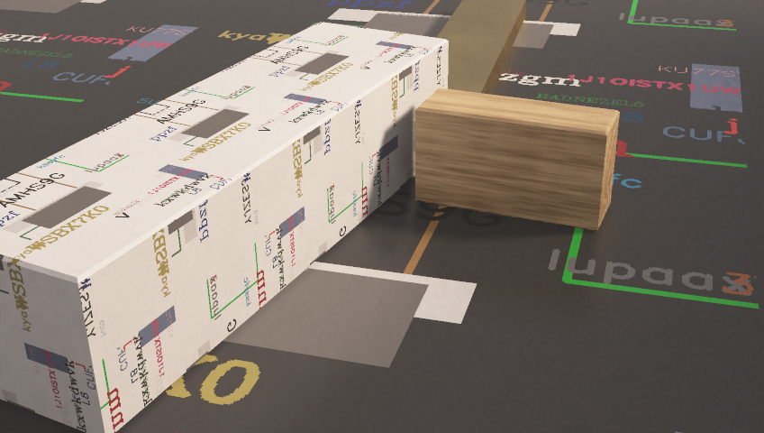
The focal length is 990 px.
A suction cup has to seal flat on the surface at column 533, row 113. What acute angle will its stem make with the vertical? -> ~0°.
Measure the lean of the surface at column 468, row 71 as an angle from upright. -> ~90°.
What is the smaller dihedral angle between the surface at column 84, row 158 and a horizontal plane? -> ~0°.
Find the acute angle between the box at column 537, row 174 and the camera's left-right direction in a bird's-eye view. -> ~23°.
